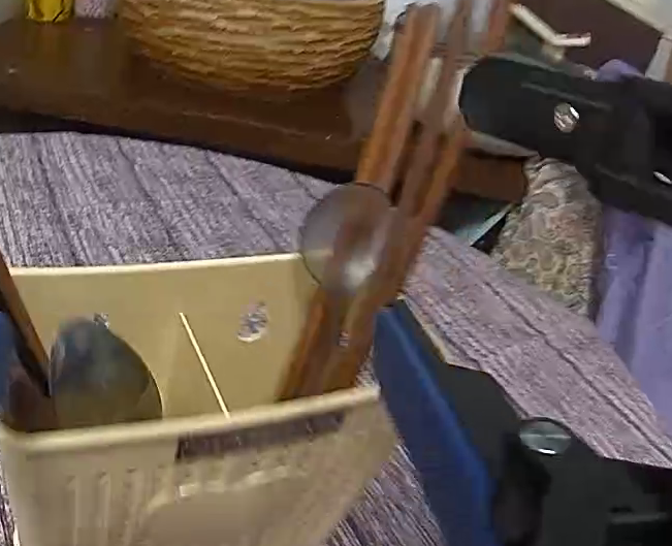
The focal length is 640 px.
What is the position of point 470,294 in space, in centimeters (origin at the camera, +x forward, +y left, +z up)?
(53.1, -11.4, -2.1)

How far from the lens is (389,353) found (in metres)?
0.118

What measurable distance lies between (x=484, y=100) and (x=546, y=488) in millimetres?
94

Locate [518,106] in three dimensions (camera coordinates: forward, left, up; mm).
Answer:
(134, -42, 35)

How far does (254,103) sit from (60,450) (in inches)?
26.38

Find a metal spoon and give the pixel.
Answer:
[104,374]

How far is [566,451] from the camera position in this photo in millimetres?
86

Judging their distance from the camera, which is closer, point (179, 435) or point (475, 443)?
point (475, 443)

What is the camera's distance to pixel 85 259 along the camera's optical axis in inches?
17.18

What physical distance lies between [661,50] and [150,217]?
115.7 centimetres

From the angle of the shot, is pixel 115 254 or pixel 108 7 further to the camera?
pixel 108 7

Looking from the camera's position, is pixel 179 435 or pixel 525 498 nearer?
pixel 525 498

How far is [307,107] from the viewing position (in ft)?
2.611

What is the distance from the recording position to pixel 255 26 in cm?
68.6

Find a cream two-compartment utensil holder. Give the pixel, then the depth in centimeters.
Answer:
[192, 508], 18.8 centimeters

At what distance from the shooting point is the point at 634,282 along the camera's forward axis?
0.761 meters

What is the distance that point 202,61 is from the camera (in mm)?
722

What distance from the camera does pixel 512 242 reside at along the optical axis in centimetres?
82.7

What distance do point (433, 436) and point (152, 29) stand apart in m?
0.739
